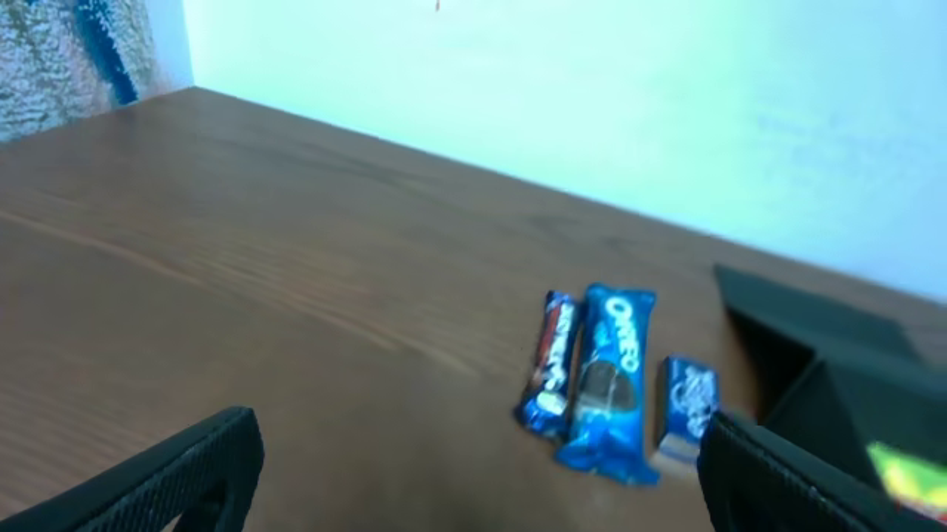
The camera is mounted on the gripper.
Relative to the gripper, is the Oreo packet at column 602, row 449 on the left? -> no
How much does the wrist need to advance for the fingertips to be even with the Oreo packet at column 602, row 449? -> 13.3 cm
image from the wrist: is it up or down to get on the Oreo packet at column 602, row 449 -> down
